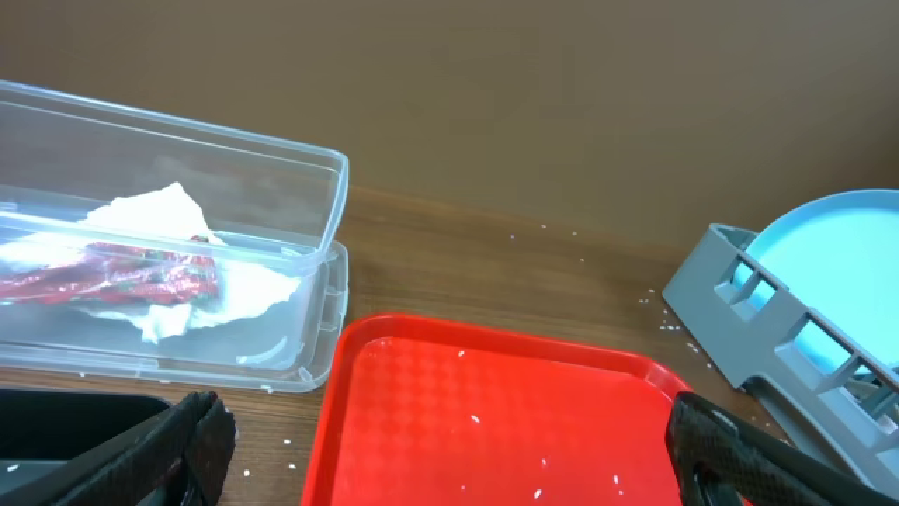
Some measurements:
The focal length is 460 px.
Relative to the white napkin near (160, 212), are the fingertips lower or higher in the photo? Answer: lower
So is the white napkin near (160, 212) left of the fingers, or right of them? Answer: left
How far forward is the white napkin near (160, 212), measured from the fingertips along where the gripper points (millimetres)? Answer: about 266 mm
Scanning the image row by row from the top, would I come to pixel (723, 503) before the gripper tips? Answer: no
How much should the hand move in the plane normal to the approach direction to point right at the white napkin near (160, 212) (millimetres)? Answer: 230 mm left, 57 mm down
